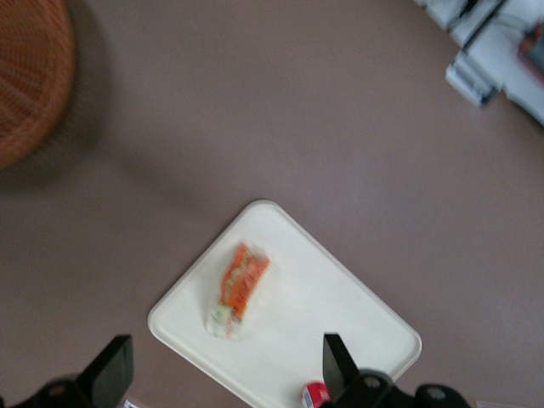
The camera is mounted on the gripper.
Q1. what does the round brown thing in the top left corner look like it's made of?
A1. it looks like woven wicker.

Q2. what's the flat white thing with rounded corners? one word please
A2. tray

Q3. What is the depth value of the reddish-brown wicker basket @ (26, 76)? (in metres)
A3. 0.389 meters.

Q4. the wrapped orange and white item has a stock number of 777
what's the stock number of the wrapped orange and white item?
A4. it's 777

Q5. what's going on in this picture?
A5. a robot gripper is over a brownish surface with a wrapped orange and white item on a pale tray, a woven object in one corner and some equipment in another.

